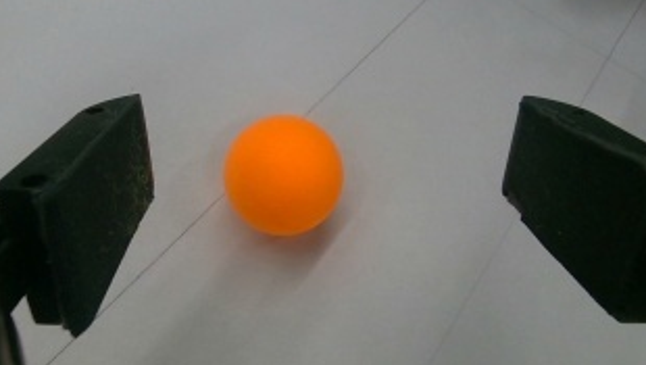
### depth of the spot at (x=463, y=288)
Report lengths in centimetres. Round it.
Its depth is about 17 centimetres.

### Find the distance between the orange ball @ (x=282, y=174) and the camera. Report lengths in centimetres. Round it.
About 14 centimetres from the camera.

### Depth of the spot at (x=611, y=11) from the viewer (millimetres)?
Roughly 260 millimetres.

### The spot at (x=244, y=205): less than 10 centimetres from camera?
Nope

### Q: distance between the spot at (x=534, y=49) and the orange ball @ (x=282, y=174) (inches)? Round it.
I get 7 inches.

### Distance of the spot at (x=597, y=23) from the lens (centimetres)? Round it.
Estimated at 25 centimetres.

